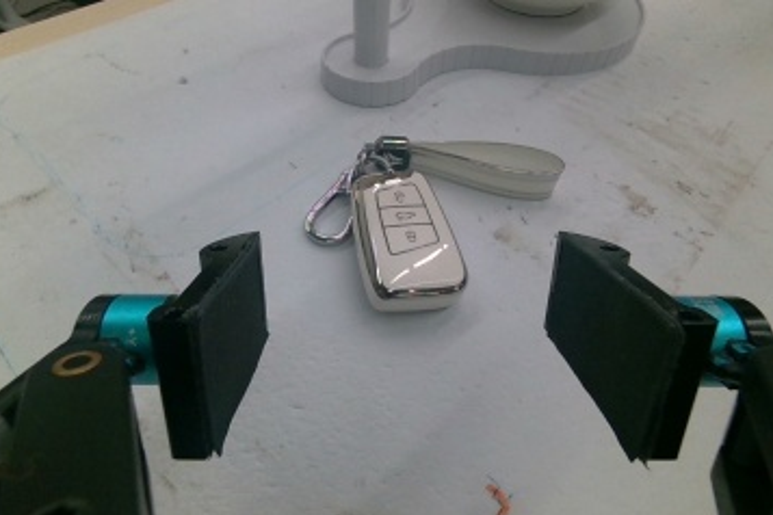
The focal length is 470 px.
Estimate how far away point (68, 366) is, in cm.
6.7
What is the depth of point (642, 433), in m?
0.08
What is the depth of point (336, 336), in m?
0.18
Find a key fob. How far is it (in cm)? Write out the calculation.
Pixel: (408, 254)
Opposite edges: (358, 253), (448, 230)
Size in pixels = sqrt((448 - 358)**2 + (253 - 230)**2) = 93 px
Real size ~ 3.9 cm
Depth = focal length * real size / size in pixels = 470 * 3.9 / 93 = 19.7 cm
